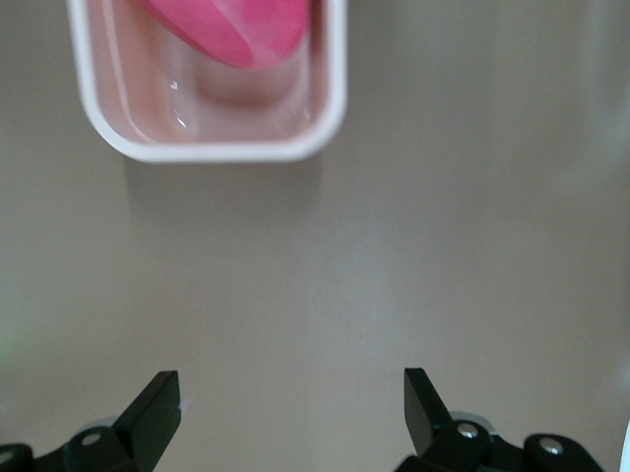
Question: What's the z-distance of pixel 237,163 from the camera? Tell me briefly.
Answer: About 485 mm from the camera.

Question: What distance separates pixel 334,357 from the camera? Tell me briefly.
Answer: Roughly 534 mm.

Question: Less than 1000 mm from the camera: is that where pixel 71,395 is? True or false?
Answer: True

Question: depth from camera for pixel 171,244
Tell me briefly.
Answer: Pixel 171,244 sits about 504 mm away.

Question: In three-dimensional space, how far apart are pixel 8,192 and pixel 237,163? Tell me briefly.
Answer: Roughly 301 mm in a straight line.

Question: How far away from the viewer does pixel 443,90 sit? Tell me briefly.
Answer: It's 474 mm away.

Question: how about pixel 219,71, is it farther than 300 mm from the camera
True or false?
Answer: True

